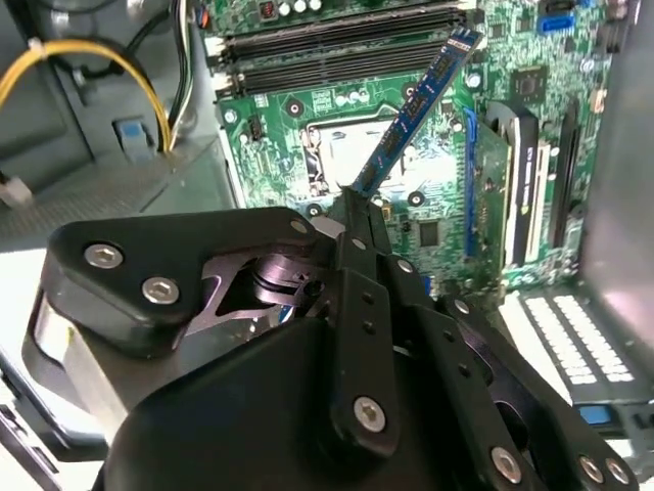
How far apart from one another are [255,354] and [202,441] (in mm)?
20

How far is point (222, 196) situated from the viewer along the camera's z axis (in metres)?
0.283

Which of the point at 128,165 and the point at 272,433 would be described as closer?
the point at 272,433

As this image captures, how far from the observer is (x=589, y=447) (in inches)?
3.39

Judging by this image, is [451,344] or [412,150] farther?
[412,150]

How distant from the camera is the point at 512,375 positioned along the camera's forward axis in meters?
0.102

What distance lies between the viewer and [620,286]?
265 mm

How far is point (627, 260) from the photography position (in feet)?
0.831

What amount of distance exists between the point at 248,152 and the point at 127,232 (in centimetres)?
20.9

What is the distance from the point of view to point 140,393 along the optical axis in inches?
2.64

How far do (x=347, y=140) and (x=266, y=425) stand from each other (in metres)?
0.227

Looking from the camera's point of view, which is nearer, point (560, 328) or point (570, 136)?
point (570, 136)

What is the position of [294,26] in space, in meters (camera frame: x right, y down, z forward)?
(-0.018, -0.124, 0.232)

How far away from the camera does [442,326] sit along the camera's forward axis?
9.9cm

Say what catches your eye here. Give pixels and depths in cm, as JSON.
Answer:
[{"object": "stick", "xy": [414, 106], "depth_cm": 17.7}, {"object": "motherboard", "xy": [511, 61], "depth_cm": 24.3}]

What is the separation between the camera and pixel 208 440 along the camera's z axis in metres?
0.057

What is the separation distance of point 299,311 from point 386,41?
19.2 centimetres

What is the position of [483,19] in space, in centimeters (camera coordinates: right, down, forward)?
(8.6, -12.1, 21.8)
